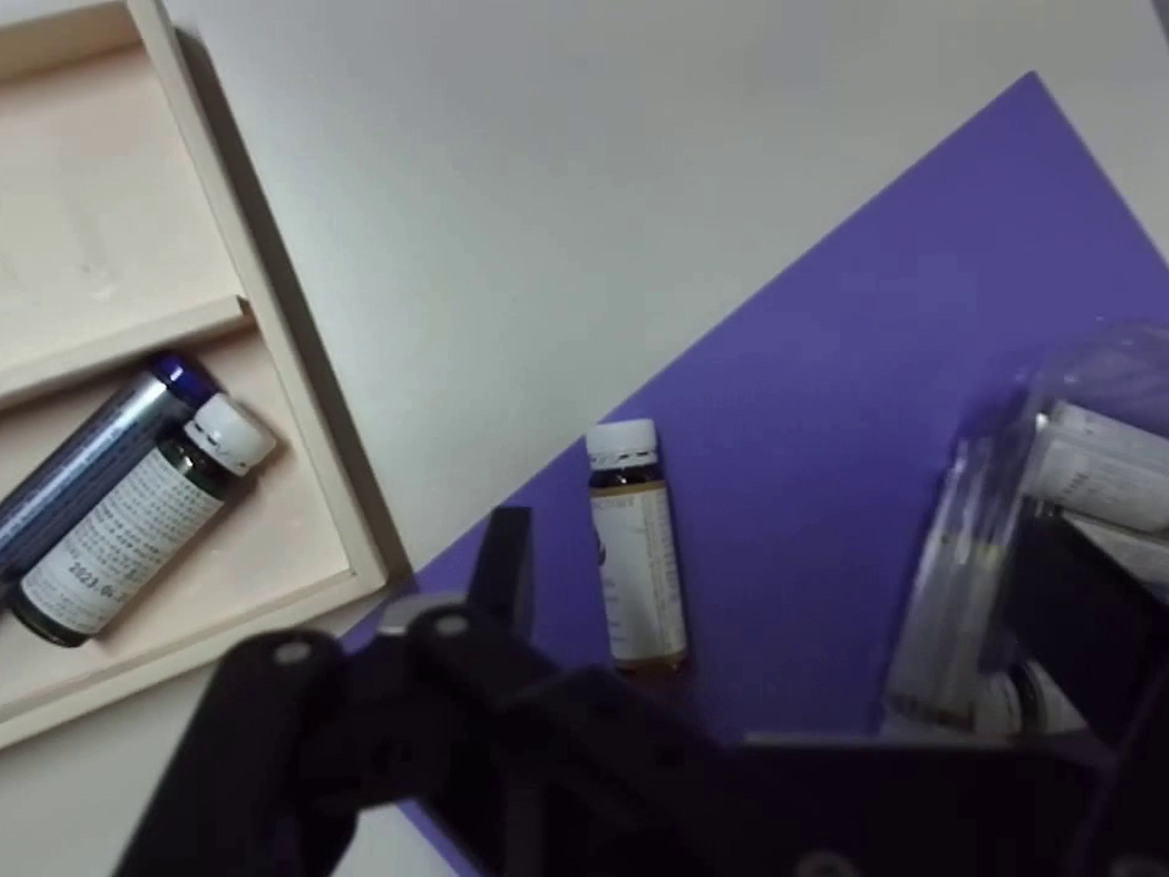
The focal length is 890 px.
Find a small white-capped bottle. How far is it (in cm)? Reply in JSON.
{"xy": [637, 562], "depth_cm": 27.1}
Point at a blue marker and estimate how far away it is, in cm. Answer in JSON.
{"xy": [23, 500], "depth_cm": 24.0}
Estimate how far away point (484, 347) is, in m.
0.28
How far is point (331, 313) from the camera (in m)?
0.27
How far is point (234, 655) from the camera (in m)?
0.11
